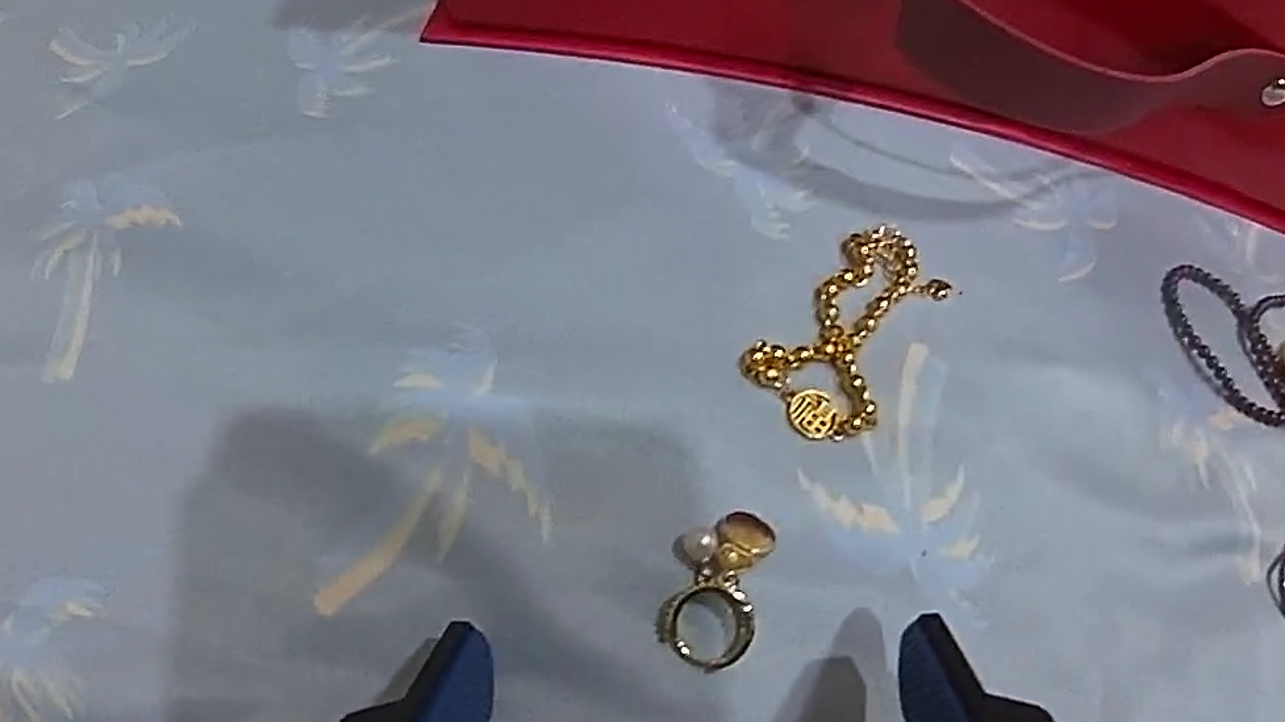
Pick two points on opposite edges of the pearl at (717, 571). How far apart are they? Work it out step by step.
Real size ≈ 2.8 cm
Endpoints: (696, 670), (730, 513)
Size in pixels = sqrt((730 - 696)^2 + (670 - 513)^2) = 161 px
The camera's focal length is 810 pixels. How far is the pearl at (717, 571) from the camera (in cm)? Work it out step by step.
Distance from the camera = focal length * real size / size in pixels = 810 * 2.8 / 161 = 14.1 cm
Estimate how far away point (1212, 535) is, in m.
0.156
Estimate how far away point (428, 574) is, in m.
0.127
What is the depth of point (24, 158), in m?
0.148
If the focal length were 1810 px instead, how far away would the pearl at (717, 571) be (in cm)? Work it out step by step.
Distance from the camera = focal length * real size / size in pixels = 1810 * 2.8 / 161 = 31.5 cm
